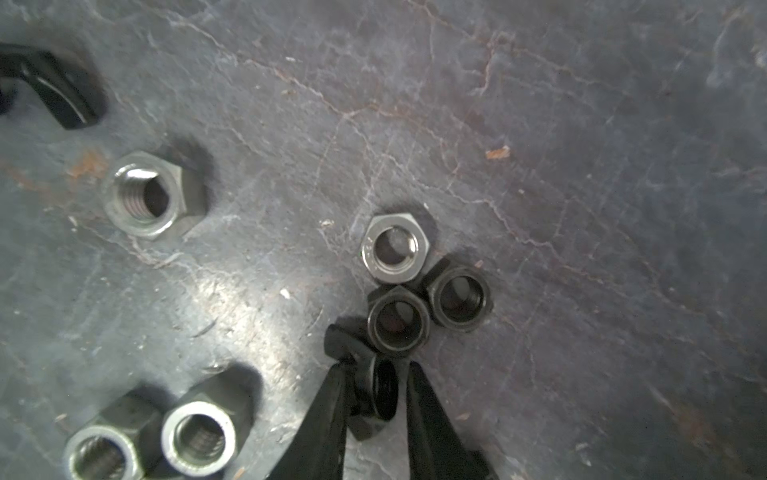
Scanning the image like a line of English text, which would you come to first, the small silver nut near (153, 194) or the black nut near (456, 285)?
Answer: the small silver nut
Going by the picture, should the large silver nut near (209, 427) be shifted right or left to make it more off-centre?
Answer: left
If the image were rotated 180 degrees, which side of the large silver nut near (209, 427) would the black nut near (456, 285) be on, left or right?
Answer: left
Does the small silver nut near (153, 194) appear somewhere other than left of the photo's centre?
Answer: no
